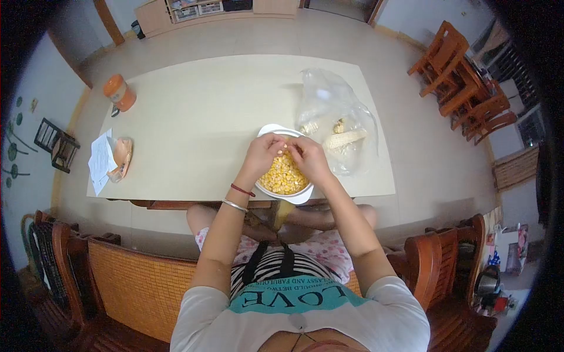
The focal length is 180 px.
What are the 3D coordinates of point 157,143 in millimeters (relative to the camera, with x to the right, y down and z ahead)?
(-408, -134, 513)

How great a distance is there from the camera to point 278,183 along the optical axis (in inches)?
17.27

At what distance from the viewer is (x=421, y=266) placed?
40.5cm

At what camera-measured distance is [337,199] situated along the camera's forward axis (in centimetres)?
35.8

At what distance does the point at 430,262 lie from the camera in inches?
16.17

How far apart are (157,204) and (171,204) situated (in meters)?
0.079

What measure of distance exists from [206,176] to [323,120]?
41.5 centimetres

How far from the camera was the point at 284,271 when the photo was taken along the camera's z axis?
1.129 ft

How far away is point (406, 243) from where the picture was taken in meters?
0.503

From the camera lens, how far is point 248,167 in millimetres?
371

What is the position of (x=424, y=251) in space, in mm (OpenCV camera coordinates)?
(521, 242, 434)

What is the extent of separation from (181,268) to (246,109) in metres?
0.653

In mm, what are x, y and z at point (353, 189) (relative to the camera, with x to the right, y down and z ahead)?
(240, 20, 521)

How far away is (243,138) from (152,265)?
653mm

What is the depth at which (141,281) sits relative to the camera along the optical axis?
0.534 meters

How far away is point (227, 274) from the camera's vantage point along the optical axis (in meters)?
0.316

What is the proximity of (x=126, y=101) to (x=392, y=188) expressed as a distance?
3.529 feet
